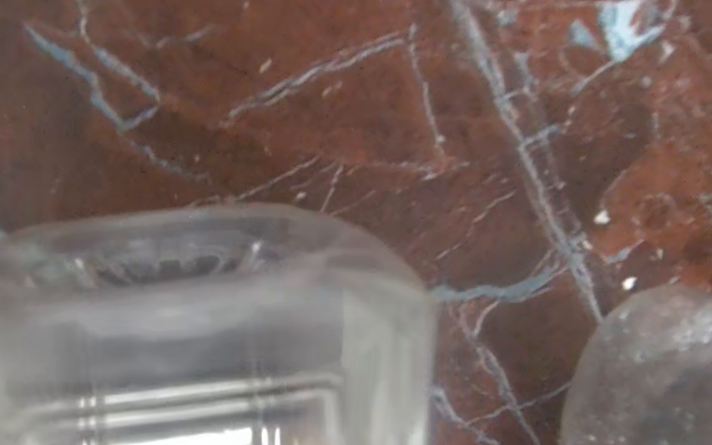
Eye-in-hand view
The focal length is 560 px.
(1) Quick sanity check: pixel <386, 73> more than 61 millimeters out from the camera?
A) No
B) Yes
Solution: B
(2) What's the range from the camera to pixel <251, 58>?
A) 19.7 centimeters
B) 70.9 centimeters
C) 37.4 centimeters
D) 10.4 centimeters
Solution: D
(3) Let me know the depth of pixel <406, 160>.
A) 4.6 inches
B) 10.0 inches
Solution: A
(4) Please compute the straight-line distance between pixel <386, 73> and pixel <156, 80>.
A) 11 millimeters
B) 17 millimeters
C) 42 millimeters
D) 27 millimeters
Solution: C
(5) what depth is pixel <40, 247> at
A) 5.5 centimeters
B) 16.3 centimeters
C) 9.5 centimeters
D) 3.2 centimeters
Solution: C
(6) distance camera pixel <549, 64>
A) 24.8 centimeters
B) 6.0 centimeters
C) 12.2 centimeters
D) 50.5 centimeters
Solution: C
